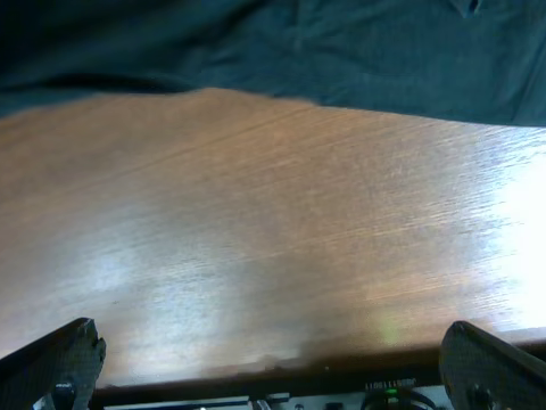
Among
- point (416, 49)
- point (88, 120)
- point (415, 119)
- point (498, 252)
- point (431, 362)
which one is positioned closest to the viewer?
point (416, 49)

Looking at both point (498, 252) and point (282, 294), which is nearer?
point (498, 252)

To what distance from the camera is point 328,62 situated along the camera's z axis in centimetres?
23.6

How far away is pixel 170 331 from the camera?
39.3 centimetres

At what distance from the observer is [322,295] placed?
327 mm

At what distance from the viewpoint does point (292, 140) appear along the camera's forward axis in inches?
10.66

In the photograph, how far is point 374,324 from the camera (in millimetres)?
329

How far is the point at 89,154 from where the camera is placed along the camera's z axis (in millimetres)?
316

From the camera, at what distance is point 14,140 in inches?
12.86

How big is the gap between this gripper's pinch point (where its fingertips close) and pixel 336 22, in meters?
0.197

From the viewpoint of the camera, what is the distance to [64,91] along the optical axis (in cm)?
28.6

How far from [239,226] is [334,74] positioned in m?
0.144

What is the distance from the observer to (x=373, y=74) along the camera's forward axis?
0.771 ft

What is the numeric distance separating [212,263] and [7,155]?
0.702 feet

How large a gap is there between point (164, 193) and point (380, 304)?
20.9cm

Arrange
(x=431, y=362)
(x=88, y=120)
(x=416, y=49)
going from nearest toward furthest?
(x=416, y=49), (x=88, y=120), (x=431, y=362)

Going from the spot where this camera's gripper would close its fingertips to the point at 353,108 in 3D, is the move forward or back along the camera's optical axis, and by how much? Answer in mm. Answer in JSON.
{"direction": "forward", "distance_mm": 156}

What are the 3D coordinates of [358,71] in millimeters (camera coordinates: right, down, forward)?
(55, -86, 236)

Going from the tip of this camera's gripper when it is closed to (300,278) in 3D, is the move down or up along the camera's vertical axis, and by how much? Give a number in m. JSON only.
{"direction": "down", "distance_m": 0.030}

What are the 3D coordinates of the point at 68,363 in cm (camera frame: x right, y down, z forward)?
(-4.5, 3.5, 8.0)

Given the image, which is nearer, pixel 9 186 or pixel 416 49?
pixel 416 49

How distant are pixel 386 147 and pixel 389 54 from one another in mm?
62

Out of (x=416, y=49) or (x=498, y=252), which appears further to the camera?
(x=498, y=252)

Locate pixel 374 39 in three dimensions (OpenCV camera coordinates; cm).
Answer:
(6.2, -10.1, 22.5)

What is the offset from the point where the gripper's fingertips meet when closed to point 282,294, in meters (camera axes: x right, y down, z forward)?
(0.010, 0.047, 0.242)

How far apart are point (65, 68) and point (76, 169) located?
0.089 meters

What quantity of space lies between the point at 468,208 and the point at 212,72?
8.02 inches
